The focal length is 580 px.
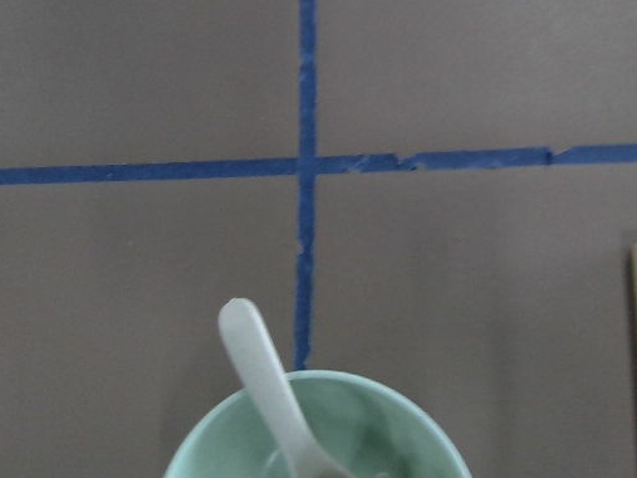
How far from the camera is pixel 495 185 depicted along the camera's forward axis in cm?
29.8

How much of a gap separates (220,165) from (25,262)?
125mm

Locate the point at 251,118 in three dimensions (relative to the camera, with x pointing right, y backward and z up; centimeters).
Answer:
(-3.7, -32.8, 6.8)

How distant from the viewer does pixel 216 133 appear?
1.083ft

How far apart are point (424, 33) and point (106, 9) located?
0.629ft

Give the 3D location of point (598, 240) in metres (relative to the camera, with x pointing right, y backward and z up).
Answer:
(0.141, -0.285, -0.001)

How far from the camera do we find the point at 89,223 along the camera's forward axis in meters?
0.337

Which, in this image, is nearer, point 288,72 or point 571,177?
point 571,177

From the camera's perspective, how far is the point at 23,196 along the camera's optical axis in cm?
34.7

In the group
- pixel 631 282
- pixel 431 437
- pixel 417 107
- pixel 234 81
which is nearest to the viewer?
pixel 431 437

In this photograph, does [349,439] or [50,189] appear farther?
[50,189]

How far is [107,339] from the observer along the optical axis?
32.6 cm

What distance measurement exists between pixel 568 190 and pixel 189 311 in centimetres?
21.0

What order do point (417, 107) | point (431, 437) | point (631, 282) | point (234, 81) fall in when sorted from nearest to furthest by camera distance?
point (431, 437)
point (631, 282)
point (417, 107)
point (234, 81)

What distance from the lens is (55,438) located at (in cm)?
32.4

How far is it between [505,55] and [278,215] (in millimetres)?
150

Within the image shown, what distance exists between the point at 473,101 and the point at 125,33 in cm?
20.8

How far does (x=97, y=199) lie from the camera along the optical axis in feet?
1.109

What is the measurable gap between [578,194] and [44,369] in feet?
0.988

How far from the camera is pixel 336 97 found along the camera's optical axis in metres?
0.320

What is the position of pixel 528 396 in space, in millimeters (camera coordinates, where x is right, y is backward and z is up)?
(103, -282, -77)

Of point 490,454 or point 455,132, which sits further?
point 455,132

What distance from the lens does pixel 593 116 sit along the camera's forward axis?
11.56 inches
